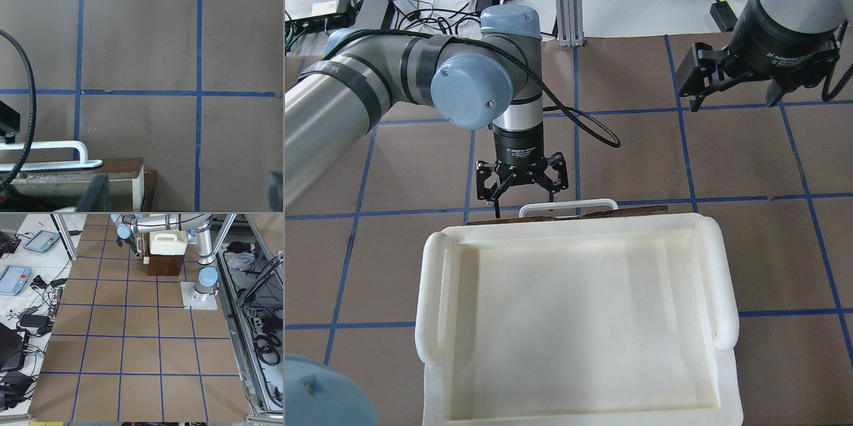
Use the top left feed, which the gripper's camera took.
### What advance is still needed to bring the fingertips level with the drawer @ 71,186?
~18.1 cm

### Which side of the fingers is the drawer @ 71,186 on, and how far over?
left by 14.3 cm

